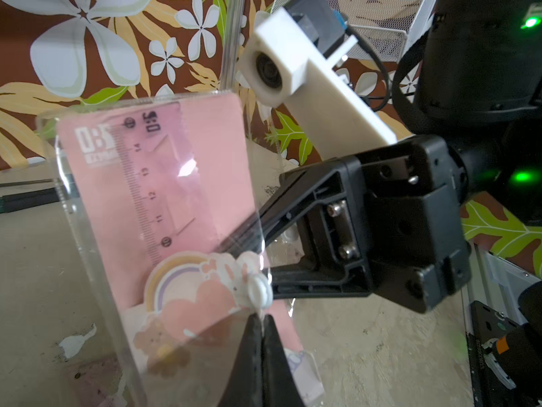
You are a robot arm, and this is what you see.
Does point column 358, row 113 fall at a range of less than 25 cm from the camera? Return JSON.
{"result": true}

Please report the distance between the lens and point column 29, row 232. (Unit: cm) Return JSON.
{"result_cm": 28.9}

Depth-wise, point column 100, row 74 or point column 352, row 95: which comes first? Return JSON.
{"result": "point column 352, row 95"}

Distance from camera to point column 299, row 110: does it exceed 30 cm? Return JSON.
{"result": false}

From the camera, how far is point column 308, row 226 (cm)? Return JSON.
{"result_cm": 13.2}

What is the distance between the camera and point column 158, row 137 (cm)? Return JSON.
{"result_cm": 8.8}

